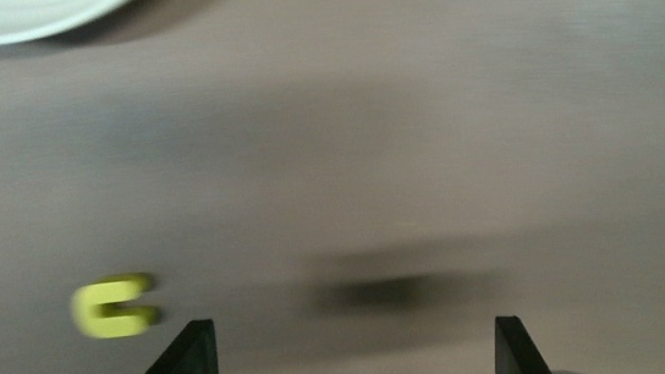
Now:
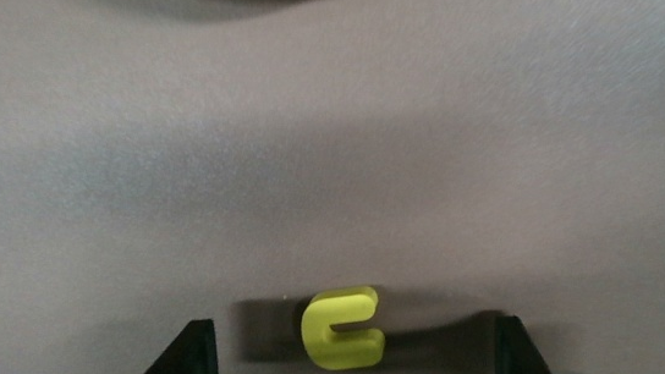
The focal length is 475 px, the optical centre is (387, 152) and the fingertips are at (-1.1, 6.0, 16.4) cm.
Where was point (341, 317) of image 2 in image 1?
[106, 298]
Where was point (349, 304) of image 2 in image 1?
[112, 289]
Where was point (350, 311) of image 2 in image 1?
[113, 293]
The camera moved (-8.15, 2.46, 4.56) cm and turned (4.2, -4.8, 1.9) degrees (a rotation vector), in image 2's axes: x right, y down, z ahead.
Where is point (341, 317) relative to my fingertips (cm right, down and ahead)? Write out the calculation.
In image 1: (106, 298)
Lens distortion: small
Without the rotation = (106, 298) rotated by (-4.2, 4.8, -1.9) degrees = (156, 338)
Disparity in x = 156 - 341 = -185 px
Pixels from centre = 156 - 387 = -231 px
Depth = (focal length * move right - pixels from centre * move ahead) / disparity = (475 * (-8.15) - (-231) * 4.56) / (-185) = (-3871.25 - (-1053.36)) / (-185) = -2817.89 / (-185) = 15.2 cm
Right of the camera = (x - centre x) * depth / focal length = (341 - 387) * 15.2 / 475 = -1.5 cm
Down from the camera = (y - centre y) * depth / focal length = (317 - 152) * 15.2 / 475 = 5.3 cm
From the fingertips = (right, down, depth) - fingertips = (-1.5, 5.3, 15.2) - (-1.1, 6.0, 16.4) = (-0.4, -0.7, -1.2) cm
Between the fingers? yes
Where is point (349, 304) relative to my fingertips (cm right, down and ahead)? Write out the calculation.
In image 1: (112, 289)
Lens distortion: small
Without the rotation = (112, 289) rotated by (-4.2, 4.8, -1.9) degrees = (162, 329)
Disparity in x = 162 - 349 = -187 px
Pixels from centre = 162 - 387 = -225 px
Depth = (focal length * move right - pixels from centre * move ahead) / disparity = (475 * (-8.15) - (-225) * 4.56) / (-187) = (-3871.25 - (-1026)) / (-187) = -2845.25 / (-187) = 15.2 cm
Right of the camera = (x - centre x) * depth / focal length = (349 - 387) * 15.2 / 475 = -1.2 cm
Down from the camera = (y - centre y) * depth / focal length = (304 - 152) * 15.2 / 475 = 4.9 cm
From the fingertips = (right, down, depth) - fingertips = (-1.2, 4.9, 15.2) - (-1.1, 6.0, 16.4) = (-0.1, -1.1, -1.2) cm
Between the fingers? maybe
